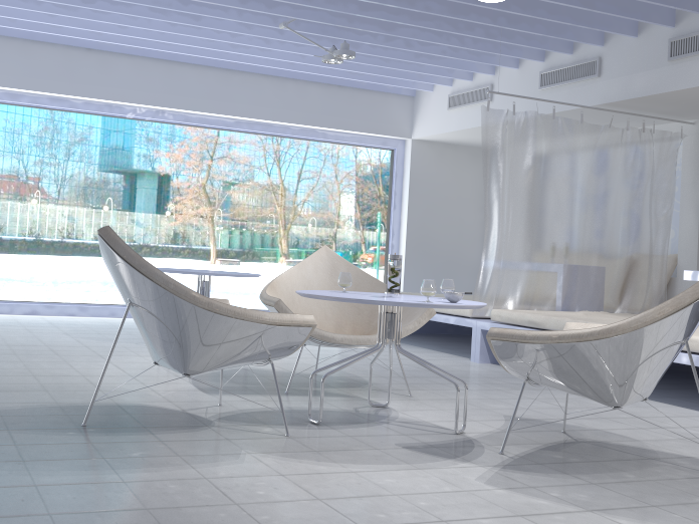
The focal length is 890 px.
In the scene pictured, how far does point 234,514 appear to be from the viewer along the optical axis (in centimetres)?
237

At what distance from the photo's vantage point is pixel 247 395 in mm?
4331

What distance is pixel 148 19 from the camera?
708 cm

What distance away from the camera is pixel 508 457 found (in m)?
3.35

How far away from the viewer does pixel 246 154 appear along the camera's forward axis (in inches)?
414

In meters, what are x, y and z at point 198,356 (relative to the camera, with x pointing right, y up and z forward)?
(-0.56, -0.35, 3.29)

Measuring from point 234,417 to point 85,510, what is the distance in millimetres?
1451

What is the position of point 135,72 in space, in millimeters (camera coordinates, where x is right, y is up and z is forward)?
(-1995, 1761, 8114)

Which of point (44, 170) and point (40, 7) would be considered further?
point (44, 170)

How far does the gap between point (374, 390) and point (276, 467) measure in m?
1.88

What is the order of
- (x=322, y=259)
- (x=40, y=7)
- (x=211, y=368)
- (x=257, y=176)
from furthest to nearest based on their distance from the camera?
(x=257, y=176) > (x=40, y=7) > (x=322, y=259) > (x=211, y=368)

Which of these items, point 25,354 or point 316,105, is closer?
point 25,354

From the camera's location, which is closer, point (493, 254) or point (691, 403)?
point (691, 403)

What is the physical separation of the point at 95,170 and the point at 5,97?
2056 millimetres

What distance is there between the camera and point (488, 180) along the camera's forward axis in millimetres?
6590

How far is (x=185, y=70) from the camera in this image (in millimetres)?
8333

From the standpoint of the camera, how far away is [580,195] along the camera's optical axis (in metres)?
6.97

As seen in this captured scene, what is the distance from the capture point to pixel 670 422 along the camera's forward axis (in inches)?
175

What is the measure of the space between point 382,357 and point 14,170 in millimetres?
5089

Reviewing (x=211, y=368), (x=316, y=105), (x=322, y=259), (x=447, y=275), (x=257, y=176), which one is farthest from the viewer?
(x=257, y=176)

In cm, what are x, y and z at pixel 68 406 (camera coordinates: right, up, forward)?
(-118, -60, 371)

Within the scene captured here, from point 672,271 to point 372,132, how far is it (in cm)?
330

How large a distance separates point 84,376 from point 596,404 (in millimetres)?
2689
